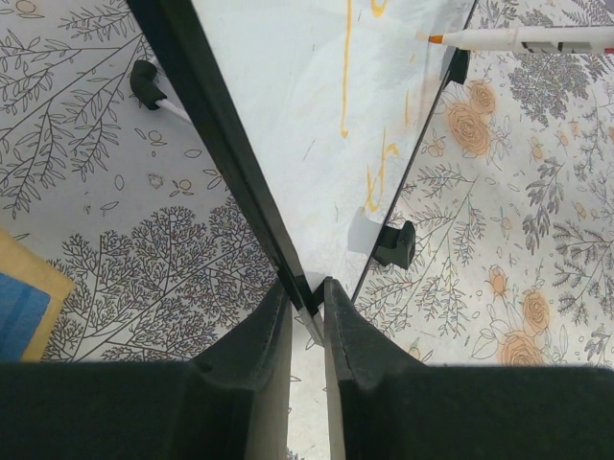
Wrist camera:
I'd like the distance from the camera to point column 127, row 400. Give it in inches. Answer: approximately 1.2 in
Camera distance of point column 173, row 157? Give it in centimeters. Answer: approximately 20.5 cm
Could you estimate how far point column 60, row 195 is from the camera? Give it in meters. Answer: approximately 0.178 m
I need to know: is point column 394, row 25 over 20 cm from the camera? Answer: nope
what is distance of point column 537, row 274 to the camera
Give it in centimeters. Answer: approximately 29.6 cm
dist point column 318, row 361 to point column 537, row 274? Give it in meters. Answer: approximately 0.189 m
